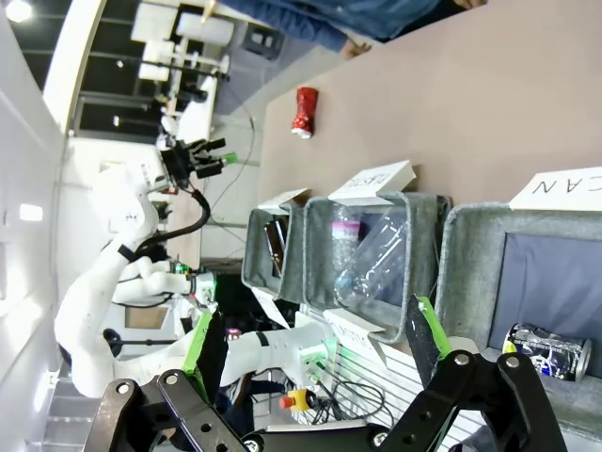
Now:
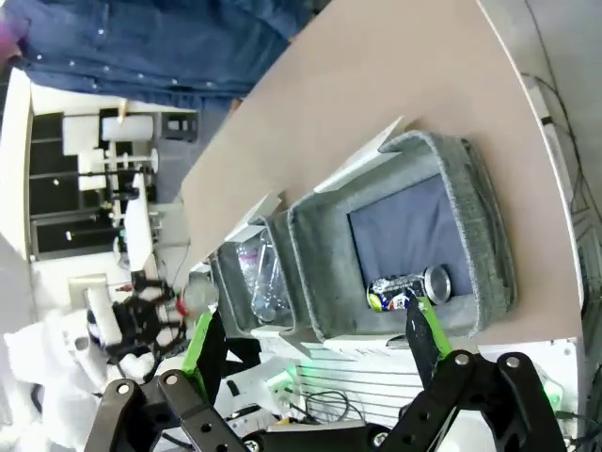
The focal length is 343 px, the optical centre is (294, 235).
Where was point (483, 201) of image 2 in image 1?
out of view
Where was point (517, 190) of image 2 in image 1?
out of view
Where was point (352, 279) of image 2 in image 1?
[483, 309]
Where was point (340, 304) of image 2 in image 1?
[460, 333]
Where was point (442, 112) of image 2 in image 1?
out of view
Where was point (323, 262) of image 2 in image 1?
[460, 278]
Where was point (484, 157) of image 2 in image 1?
out of view
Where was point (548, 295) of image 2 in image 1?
out of view
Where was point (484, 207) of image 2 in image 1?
out of view
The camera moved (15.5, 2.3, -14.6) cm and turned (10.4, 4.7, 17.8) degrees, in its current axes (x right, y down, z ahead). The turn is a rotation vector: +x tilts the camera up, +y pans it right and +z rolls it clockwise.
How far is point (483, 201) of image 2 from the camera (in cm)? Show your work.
Match in image 1: out of view, so can't triangulate
Estimated depth ≈ 32.7 cm
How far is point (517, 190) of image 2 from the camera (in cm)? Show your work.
Match in image 1: out of view, so can't triangulate
Estimated depth ≈ 31.8 cm
